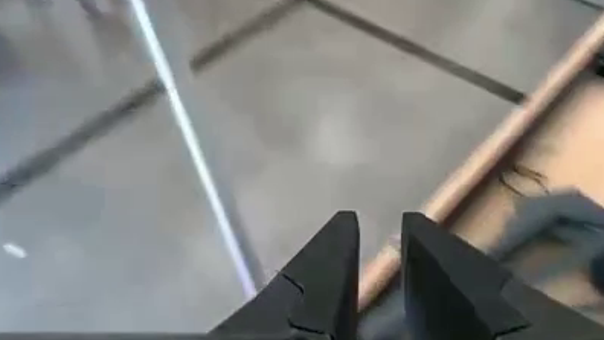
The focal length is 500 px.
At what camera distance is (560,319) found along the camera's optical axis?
60 mm

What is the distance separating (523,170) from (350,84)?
1.36 metres

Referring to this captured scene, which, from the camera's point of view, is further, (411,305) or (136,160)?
(136,160)

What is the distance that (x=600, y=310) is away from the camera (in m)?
0.49

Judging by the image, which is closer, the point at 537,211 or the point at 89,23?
the point at 537,211

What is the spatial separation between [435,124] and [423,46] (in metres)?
0.45

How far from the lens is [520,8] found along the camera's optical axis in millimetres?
2118

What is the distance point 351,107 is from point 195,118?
1.31 m

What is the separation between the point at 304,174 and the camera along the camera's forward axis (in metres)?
1.68

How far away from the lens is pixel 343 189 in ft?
5.30

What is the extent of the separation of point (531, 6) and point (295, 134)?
125.7 centimetres

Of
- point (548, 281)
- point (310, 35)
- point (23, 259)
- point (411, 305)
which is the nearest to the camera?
point (411, 305)

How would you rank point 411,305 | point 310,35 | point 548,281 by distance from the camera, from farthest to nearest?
point 310,35, point 548,281, point 411,305

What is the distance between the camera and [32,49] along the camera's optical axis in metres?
2.29

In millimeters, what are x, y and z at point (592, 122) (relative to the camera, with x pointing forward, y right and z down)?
(641, 394, -64)

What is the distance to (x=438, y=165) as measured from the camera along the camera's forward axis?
5.369 feet

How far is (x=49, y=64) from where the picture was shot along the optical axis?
2.20 metres

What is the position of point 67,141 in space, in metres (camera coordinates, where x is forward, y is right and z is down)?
(1.883, -0.869, -0.110)

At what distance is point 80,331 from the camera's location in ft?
4.63

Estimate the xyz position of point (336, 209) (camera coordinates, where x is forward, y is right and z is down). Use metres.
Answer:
(1.573, 0.111, 0.124)

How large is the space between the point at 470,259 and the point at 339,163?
1.61 m

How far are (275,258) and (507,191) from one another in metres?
0.98

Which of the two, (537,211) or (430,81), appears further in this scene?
(430,81)
